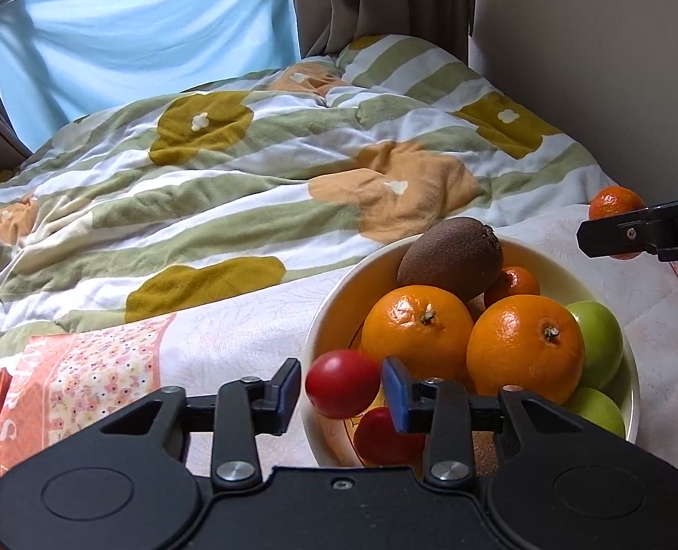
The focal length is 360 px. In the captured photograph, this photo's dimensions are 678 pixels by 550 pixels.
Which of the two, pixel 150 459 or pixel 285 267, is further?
pixel 285 267

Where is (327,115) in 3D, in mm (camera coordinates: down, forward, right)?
(-324, 687, -23)

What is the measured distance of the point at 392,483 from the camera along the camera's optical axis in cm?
5.9

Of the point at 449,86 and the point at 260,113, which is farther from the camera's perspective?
the point at 449,86

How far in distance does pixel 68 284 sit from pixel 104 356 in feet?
1.468

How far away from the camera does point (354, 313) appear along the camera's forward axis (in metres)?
0.216

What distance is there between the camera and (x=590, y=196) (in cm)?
51.9

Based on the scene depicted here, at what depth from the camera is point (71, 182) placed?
690 millimetres

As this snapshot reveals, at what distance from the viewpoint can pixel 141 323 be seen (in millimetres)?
288

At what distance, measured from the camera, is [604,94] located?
0.662 meters

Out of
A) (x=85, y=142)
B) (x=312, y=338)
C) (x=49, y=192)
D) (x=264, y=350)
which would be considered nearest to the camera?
(x=312, y=338)

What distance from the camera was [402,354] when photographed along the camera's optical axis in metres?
0.171

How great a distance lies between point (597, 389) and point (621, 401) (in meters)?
0.026

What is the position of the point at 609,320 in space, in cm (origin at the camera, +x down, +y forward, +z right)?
(2.5, 16.3, 15.3)

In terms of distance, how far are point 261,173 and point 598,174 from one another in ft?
2.134

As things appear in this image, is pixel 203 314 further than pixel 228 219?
No

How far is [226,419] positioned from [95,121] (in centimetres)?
112.8

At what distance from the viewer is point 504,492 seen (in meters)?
0.051

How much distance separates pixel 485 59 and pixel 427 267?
124.7 cm

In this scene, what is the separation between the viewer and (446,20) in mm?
1033

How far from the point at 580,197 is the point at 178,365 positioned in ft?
2.089

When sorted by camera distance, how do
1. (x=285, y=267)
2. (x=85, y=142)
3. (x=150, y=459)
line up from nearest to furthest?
1. (x=150, y=459)
2. (x=285, y=267)
3. (x=85, y=142)

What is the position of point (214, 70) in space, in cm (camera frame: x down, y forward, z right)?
(-75.5, 113.0, -45.7)
